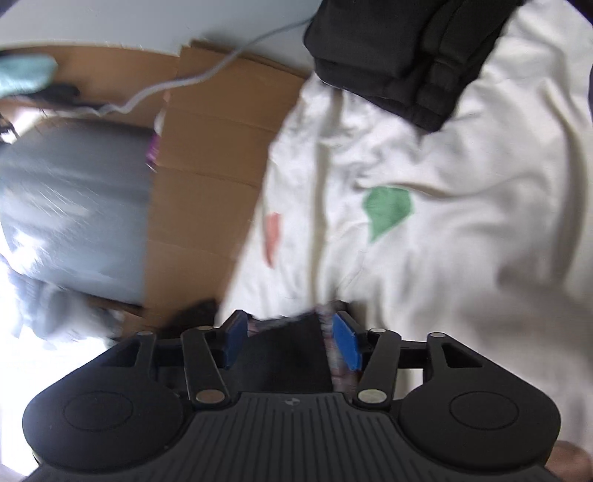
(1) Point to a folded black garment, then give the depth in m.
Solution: (400, 48), 0.14 meters
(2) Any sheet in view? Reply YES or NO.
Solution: YES
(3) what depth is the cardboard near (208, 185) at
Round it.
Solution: I'd say 0.50 meters.
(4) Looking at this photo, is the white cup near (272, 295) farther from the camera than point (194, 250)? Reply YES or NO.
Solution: I'd need a view that shows the white cup, and this one doesn't.
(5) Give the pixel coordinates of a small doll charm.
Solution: The camera can't see the small doll charm from here.
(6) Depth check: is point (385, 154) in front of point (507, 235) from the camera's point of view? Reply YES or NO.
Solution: NO
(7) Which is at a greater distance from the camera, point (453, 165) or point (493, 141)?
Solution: Farther: point (453, 165)
